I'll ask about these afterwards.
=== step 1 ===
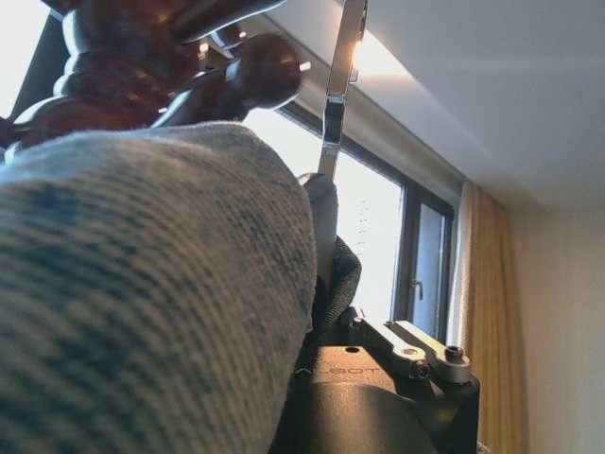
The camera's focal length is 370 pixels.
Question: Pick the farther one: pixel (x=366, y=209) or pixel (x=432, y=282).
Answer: Pixel (x=432, y=282)

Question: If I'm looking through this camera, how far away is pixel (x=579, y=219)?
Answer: Around 8.1 ft

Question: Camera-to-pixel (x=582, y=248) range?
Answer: Around 7.9 ft

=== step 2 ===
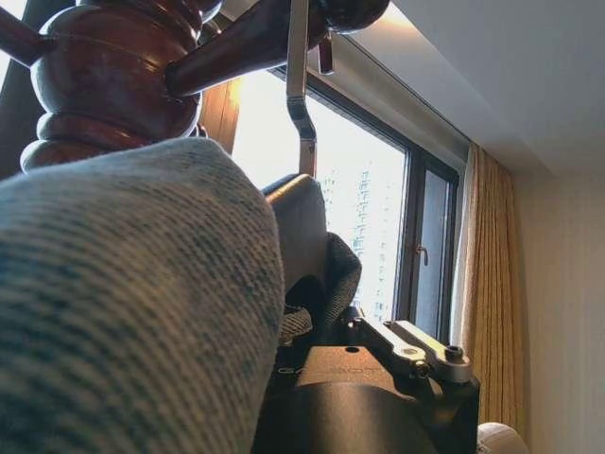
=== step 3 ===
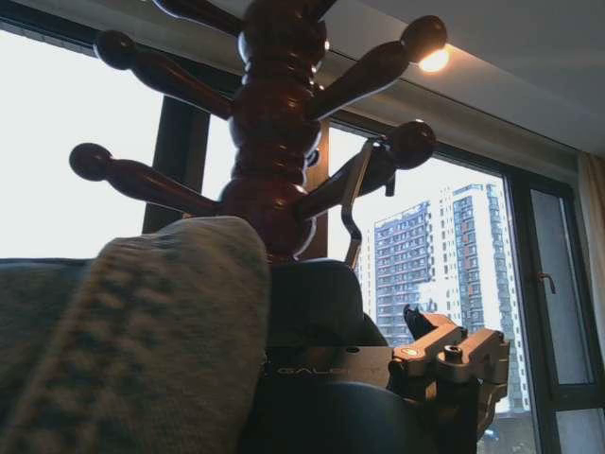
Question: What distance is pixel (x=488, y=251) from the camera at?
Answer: Around 7.0 ft

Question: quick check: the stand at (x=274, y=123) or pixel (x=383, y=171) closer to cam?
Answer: Pixel (x=383, y=171)

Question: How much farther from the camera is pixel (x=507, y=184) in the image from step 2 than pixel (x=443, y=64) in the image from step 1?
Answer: 4.2 ft

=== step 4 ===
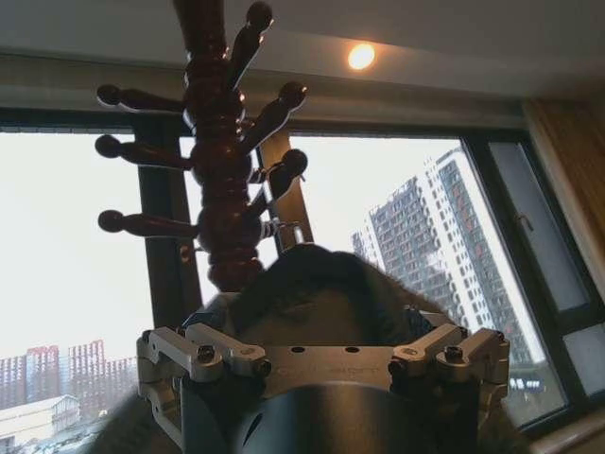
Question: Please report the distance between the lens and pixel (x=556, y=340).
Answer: Around 7.0 ft

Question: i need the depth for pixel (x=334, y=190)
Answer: Around 6.6 ft

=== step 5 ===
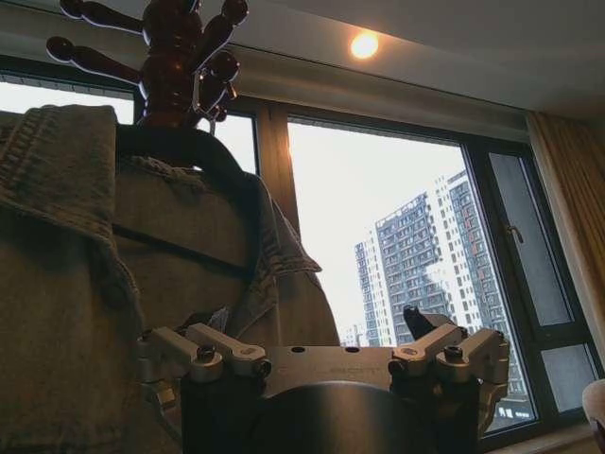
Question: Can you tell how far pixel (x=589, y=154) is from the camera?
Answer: Around 7.9 ft

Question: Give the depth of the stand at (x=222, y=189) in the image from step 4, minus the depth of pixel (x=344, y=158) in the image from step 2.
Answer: -5.3 ft

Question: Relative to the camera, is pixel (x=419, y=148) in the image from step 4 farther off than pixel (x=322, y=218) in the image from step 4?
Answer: Yep

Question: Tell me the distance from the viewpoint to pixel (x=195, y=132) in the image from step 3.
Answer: Around 4.6 ft

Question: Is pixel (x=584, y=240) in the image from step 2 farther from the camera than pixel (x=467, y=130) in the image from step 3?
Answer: Yep

